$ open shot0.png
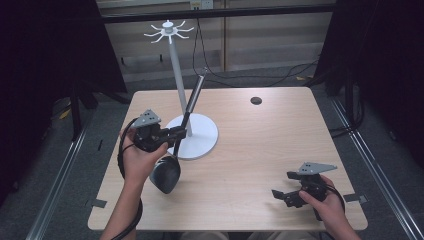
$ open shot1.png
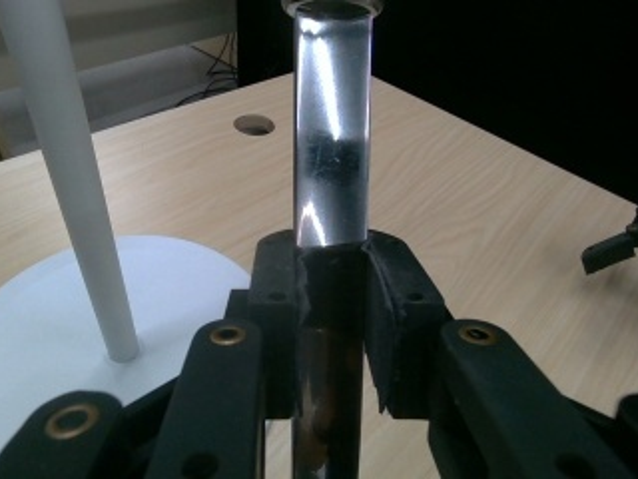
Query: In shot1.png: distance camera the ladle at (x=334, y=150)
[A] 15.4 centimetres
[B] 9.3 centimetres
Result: B
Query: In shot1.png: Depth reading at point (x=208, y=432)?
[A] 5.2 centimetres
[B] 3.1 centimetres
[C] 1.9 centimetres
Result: A
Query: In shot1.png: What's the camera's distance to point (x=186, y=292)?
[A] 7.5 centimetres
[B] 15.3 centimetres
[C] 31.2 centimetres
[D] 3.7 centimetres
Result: C
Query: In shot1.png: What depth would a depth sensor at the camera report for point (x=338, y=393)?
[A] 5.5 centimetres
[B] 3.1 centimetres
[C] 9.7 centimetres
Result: C
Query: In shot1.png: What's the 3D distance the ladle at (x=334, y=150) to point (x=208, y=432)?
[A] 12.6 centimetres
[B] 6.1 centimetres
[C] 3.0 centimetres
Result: B
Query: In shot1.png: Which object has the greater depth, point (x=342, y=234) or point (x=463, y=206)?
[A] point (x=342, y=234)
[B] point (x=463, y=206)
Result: B
